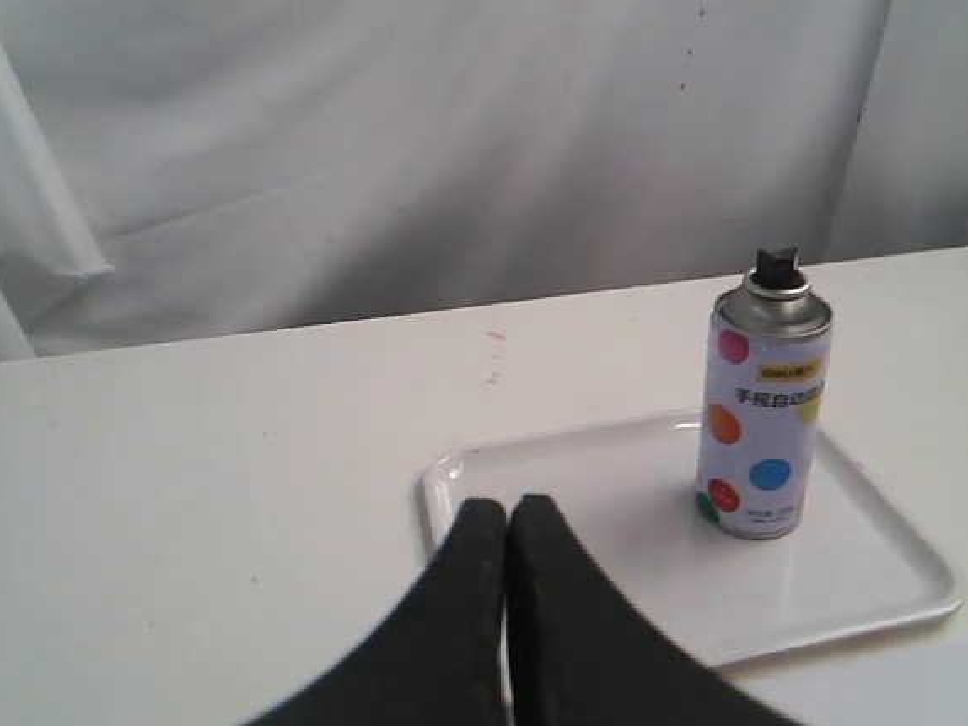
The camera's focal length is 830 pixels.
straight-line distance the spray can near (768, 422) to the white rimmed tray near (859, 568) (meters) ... 0.10
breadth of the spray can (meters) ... 0.06
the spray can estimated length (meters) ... 0.17
